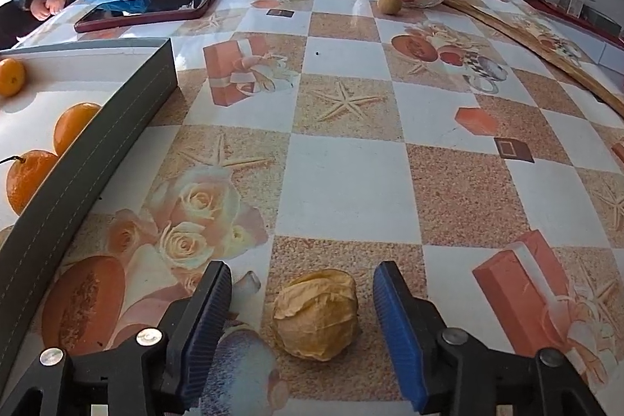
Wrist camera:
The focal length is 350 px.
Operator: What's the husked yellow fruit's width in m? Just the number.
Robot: 0.027
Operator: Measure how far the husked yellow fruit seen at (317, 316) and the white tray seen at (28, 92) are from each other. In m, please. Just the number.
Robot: 0.288
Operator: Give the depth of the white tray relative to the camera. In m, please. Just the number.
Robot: 0.219
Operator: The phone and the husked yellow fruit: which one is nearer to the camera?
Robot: husked yellow fruit
